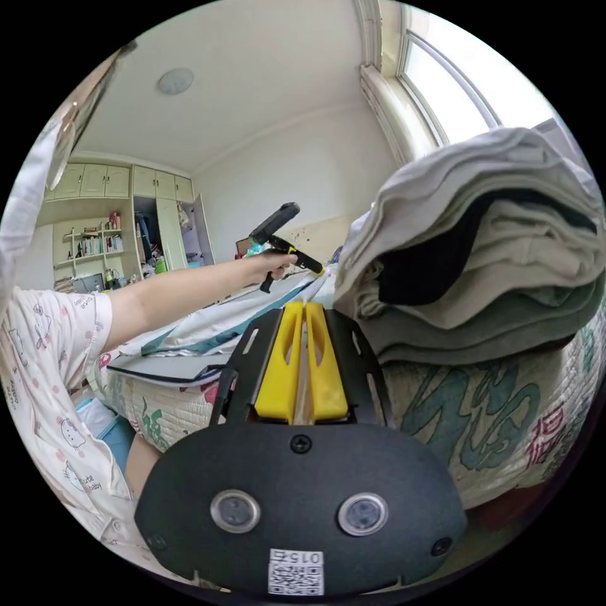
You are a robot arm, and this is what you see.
distance from camera to pixel (x=187, y=398) in feet?
Answer:
0.7 feet
Pixel (x=200, y=208) vs pixel (x=305, y=179), which is nearer the lens?
Answer:
pixel (x=305, y=179)
Calculate the distance from pixel (x=228, y=236) to pixel (x=264, y=212). In feet, please.
Answer:
2.6 feet
I need to know which of pixel (x=264, y=212) and pixel (x=358, y=166) is farther from the camera.
Answer:
pixel (x=264, y=212)
